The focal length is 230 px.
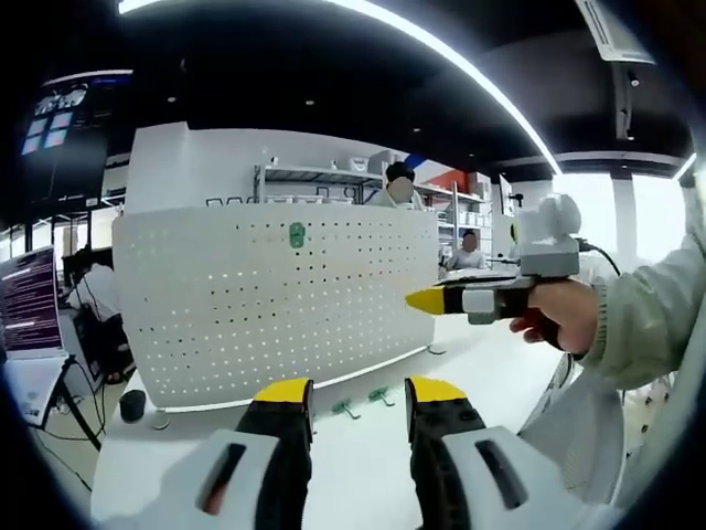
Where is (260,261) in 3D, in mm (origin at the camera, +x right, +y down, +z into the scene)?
(-159, -15, 364)

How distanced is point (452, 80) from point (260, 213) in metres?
2.790

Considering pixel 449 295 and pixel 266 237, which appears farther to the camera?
pixel 266 237

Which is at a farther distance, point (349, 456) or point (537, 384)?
point (537, 384)

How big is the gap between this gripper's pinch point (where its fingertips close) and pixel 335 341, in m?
0.348

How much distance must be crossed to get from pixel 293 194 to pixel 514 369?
292.3 centimetres

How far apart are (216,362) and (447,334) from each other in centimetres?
64.5

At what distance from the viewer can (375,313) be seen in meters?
0.501

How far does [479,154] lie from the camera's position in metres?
3.631

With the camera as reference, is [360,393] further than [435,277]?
No

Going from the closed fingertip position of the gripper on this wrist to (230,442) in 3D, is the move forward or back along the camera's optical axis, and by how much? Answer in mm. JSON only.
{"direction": "back", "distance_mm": 77}

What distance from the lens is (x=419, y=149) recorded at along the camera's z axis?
3.565m

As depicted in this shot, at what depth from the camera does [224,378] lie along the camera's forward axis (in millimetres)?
343

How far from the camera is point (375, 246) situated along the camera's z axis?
479mm

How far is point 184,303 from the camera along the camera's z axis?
301 mm

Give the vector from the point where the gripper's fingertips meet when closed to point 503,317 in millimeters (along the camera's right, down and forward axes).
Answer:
(139, -6, 60)

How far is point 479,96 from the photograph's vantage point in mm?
2017

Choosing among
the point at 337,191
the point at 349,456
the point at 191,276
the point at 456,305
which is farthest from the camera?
the point at 337,191

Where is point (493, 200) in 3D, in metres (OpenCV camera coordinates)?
(3.260, -1.657, 4.707)

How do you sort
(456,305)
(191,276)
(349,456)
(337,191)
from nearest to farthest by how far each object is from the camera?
1. (456,305)
2. (349,456)
3. (191,276)
4. (337,191)

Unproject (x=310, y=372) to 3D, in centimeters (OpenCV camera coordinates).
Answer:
(-9.3, 20.7, 43.3)

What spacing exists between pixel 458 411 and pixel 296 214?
37.5cm

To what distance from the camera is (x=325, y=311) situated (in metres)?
0.438

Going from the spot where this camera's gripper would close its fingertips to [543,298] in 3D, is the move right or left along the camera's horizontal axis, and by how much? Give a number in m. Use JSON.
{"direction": "right", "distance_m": 0.165}

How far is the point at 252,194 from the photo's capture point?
2.548m

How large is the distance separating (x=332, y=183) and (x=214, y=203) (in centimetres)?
158.6

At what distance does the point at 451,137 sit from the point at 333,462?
4079 millimetres
